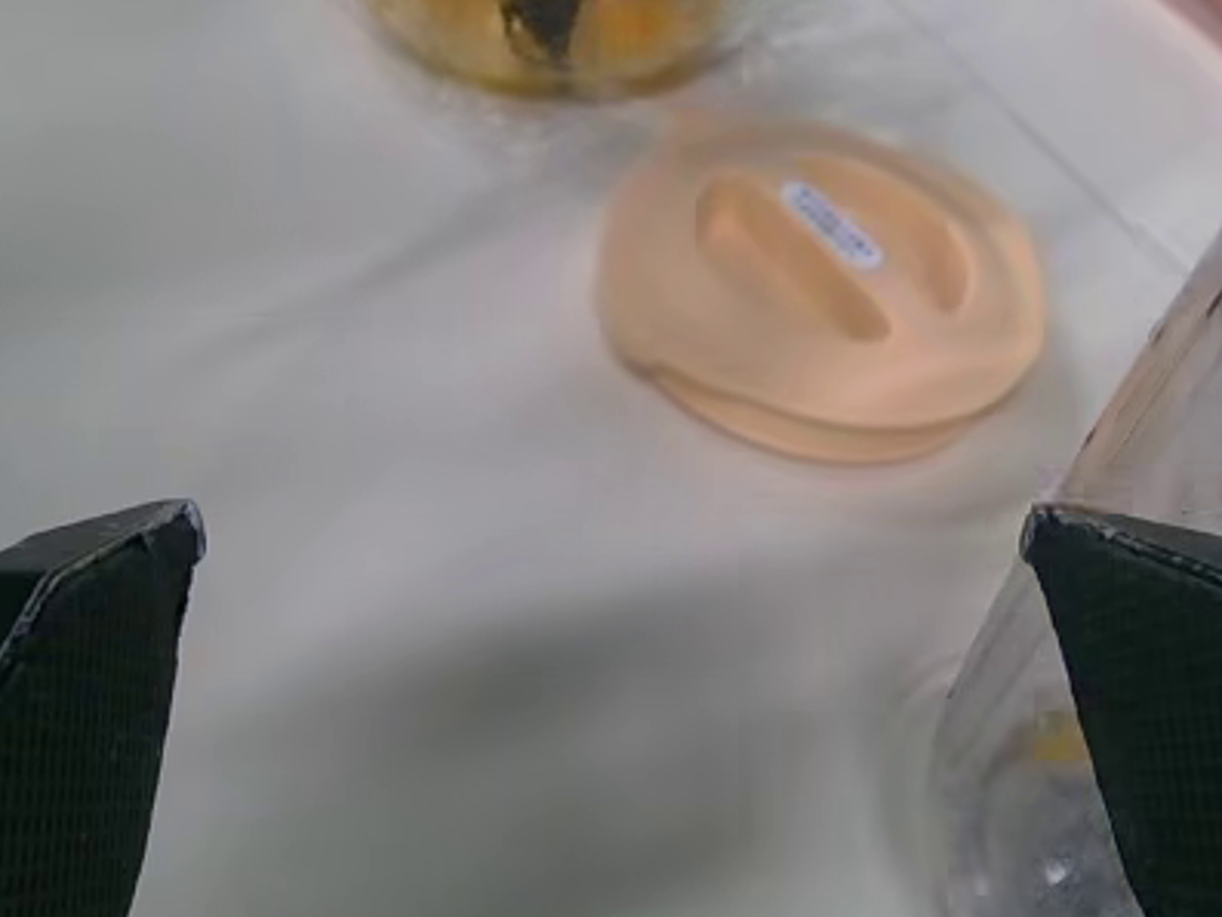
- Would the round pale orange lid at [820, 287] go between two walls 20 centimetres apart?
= yep
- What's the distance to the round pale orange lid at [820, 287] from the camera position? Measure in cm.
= 33.7
